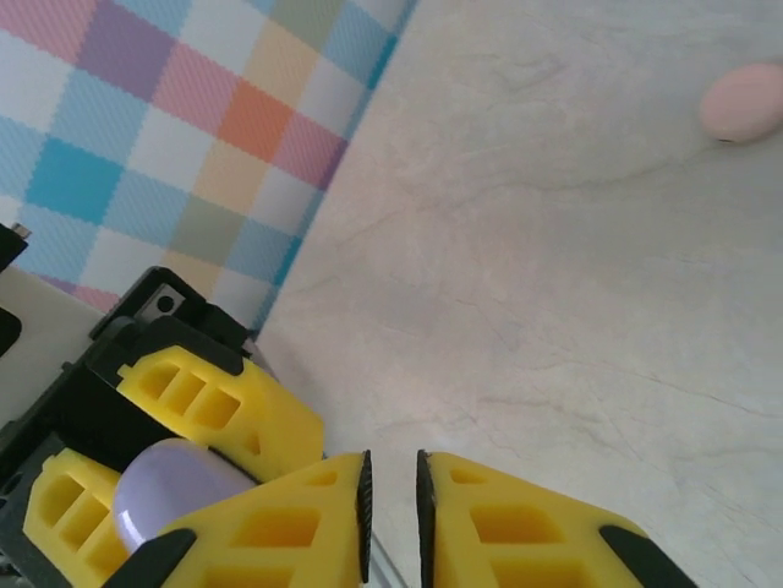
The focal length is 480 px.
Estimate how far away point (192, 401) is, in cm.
13.0
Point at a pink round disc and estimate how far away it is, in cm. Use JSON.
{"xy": [740, 109], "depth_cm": 29.7}
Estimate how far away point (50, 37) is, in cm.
54.1
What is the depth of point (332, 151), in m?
0.764
